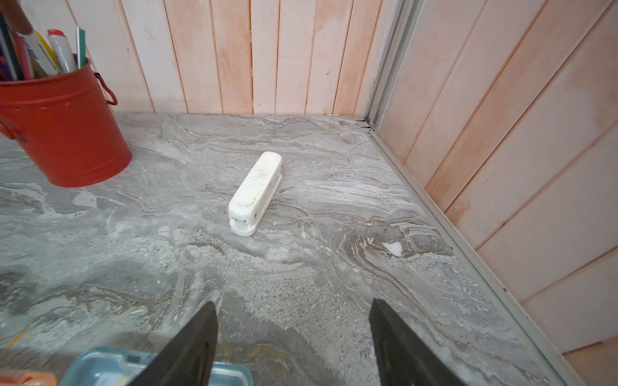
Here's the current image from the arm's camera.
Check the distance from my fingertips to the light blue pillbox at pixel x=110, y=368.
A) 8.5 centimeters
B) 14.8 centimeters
B
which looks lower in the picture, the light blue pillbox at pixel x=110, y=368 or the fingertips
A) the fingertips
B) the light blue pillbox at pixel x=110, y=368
B
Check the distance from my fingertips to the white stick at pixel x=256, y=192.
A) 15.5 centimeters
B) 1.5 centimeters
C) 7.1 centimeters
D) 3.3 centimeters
A
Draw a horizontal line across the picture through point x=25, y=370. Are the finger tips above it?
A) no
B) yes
B
